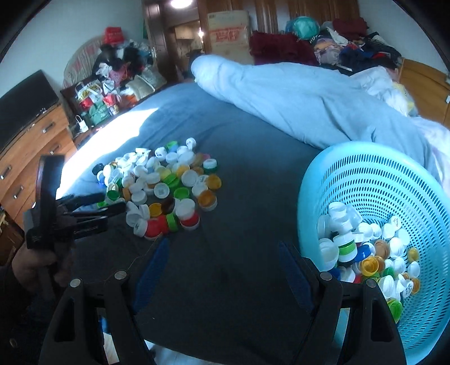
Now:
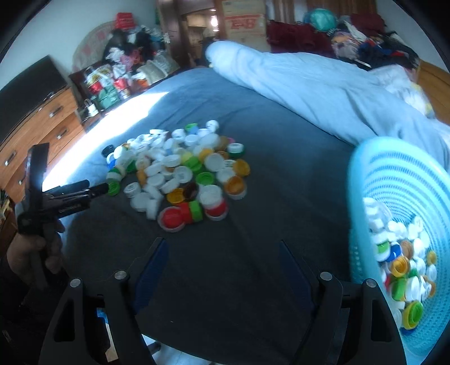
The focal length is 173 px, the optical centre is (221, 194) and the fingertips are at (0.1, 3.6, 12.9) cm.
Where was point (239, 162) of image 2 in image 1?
[211, 177]
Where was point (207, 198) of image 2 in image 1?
[181, 211]
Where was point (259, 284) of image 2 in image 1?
[226, 285]
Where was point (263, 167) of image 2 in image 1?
[234, 180]
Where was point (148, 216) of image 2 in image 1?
[131, 228]
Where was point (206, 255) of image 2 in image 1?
[180, 260]
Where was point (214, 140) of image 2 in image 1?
[190, 158]
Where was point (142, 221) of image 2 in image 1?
[126, 232]
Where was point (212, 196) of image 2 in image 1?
[186, 209]
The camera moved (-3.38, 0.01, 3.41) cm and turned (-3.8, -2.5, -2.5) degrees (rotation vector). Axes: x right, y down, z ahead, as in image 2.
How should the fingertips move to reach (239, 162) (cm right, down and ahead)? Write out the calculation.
Match in image 1: (211, 177)
Lens distortion: small
With the camera's turn undone = (211, 177) rotated by (3.8, 2.5, 2.5) degrees = (220, 165)
Parallax in x = 220 - 239 = -19 px
Pixels from centre = 220 - 221 = -1 px
Depth = (focal length * move right - pixels from centre * move ahead) / parallax = (173 * (-3.38) - (-1) * 3.41) / (-19) = (-584.74 - (-3.41)) / (-19) = -581.33 / (-19) = 30.6 cm
Right of the camera = (x - centre x) * depth / focal length = (239 - 221) * 30.6 / 173 = 3.2 cm
Down from the camera = (y - centre y) * depth / focal length = (162 - 194) * 30.6 / 173 = -5.7 cm
From the fingertips = (right, down, depth) - fingertips = (3.2, -5.7, 30.6) - (0.1, 3.6, 12.9) = (3.1, -9.3, 17.7) cm
Between the fingers? no
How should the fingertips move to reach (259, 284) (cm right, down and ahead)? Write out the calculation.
Match in image 1: (226, 285)
Lens distortion: too large to triangulate
Estimated depth: about 18.1 cm
Right of the camera: about 4.5 cm
Down from the camera: about 10.6 cm
From the fingertips = (right, down, depth) - fingertips = (4.5, 10.6, 18.1) - (0.1, 3.6, 12.9) = (4.4, 7.0, 5.2) cm
Between the fingers? no
